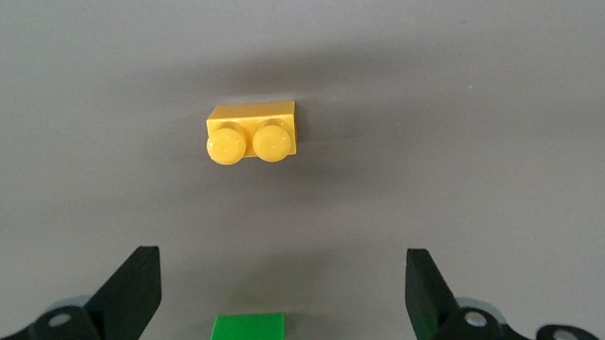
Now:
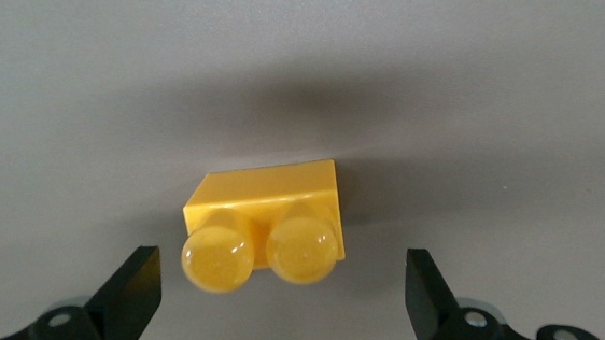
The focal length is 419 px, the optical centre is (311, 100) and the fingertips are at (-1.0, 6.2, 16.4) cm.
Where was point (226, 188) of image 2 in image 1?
[229, 112]
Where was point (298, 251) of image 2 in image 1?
[270, 144]
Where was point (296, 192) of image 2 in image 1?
[270, 115]
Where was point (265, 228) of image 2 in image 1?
[252, 134]
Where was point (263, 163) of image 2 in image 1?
[250, 100]
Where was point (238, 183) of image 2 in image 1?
[236, 110]
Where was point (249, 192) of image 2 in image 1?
[242, 114]
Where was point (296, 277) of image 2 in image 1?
[269, 157]
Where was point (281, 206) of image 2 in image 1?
[261, 121]
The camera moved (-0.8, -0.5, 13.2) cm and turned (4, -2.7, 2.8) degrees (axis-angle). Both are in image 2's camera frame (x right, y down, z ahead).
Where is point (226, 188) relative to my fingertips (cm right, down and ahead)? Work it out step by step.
Match in image 1: (229, 112)
Lens distortion: small
With the camera's turn undone = (229, 112) rotated by (-4, 2.7, -2.8) degrees = (250, 145)
Disparity in y = 145 - 188 = -43 px
Pixels from centre = 145 - 100 = 45 px
Depth = (focal length · move down - pixels from centre · move ahead) / disparity = (419 · (-0.5) - 45 · 13.2) / (-43) = (-209.5 - 594) / (-43) = -803.5 / (-43) = 18.7 cm
Right of the camera = (x - centre x) · depth / focal length = (226 - 311) · 18.7 / 419 = -3.8 cm
Down from the camera = (y - centre y) · depth / focal length = (188 - 100) · 18.7 / 419 = 3.9 cm
From the fingertips = (right, down, depth) - fingertips = (-3.8, 3.9, 18.7) - (-1.0, 6.2, 16.4) = (-2.8, -2.3, 2.3) cm
Between the fingers? no
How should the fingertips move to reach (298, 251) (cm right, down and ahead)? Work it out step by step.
Match in image 1: (270, 144)
Lens distortion: small
With the camera's turn undone = (270, 144) rotated by (-4, 2.7, -2.8) degrees = (292, 175)
Disparity in y = 175 - 251 = -76 px
Pixels from centre = 175 - 100 = 75 px
Depth = (focal length · move down - pixels from centre · move ahead) / disparity = (419 · (-0.5) - 75 · 13.2) / (-76) = (-209.5 - 990) / (-76) = -1199.5 / (-76) = 15.8 cm
Right of the camera = (x - centre x) · depth / focal length = (298 - 311) · 15.8 / 419 = -0.5 cm
Down from the camera = (y - centre y) · depth / focal length = (251 - 100) · 15.8 / 419 = 5.7 cm
From the fingertips = (right, down, depth) - fingertips = (-0.5, 5.7, 15.8) - (-1.0, 6.2, 16.4) = (0.5, -0.5, -0.6) cm
Between the fingers? yes
